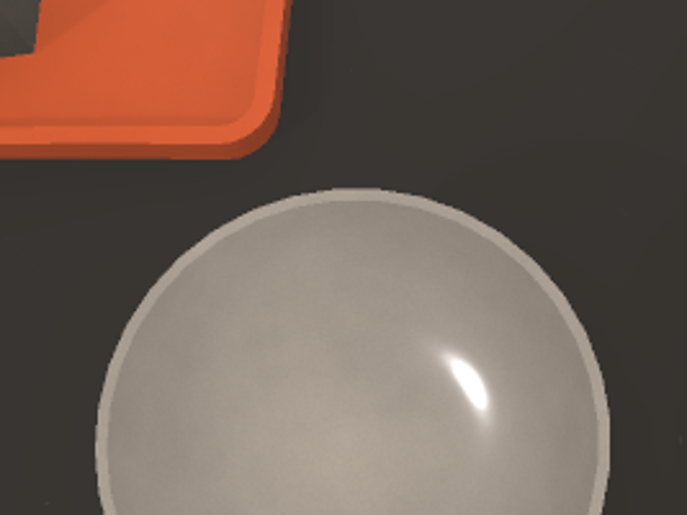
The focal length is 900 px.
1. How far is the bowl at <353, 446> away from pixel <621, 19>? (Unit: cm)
Around 16.8 centimeters
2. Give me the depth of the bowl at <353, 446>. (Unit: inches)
Around 9.9 inches
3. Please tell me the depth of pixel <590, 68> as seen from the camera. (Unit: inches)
Around 11.3 inches
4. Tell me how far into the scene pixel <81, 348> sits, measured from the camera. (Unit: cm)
Around 27.1 centimeters
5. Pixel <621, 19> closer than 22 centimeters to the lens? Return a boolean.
False
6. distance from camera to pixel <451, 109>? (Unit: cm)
Around 28.5 centimeters
